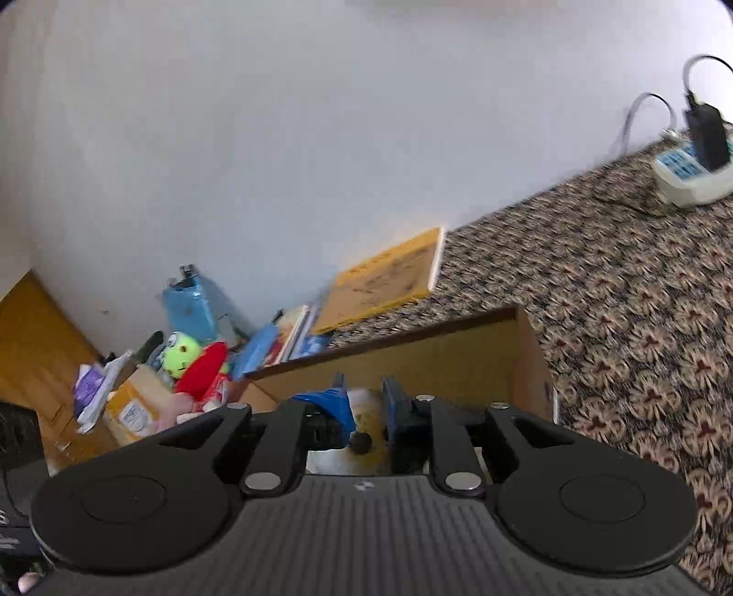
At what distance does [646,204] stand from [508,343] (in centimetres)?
30.0

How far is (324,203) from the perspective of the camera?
639mm

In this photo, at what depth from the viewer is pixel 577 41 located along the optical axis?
31.2 centimetres

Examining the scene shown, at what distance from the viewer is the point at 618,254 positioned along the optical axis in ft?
0.937

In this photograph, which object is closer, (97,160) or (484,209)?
(484,209)

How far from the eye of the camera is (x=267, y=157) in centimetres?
60.4

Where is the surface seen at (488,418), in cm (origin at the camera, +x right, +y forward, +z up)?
(3.3, 8.2, -3.2)

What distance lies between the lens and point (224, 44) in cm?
45.8

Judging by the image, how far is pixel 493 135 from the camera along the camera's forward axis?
460 mm

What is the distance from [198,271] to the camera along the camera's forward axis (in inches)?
34.84

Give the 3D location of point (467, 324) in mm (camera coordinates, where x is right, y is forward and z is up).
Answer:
(65, 211, -17)

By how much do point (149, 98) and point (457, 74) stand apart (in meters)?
0.661

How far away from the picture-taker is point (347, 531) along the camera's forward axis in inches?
1.74

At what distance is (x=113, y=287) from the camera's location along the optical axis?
1.176 metres

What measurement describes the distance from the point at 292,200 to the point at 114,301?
117.8cm

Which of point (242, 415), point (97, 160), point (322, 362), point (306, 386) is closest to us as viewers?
point (242, 415)

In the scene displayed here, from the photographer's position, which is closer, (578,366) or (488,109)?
(578,366)

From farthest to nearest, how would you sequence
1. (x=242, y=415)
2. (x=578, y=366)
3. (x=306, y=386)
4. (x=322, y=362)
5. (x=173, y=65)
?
(x=173, y=65) > (x=306, y=386) > (x=322, y=362) > (x=578, y=366) > (x=242, y=415)

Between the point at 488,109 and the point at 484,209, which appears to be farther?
the point at 484,209

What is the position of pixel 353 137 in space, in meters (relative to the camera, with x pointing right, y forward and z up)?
(-0.019, 0.534, 0.271)

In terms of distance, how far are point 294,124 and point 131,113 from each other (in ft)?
1.577

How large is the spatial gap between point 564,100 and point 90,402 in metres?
1.527

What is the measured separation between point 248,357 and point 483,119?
608mm
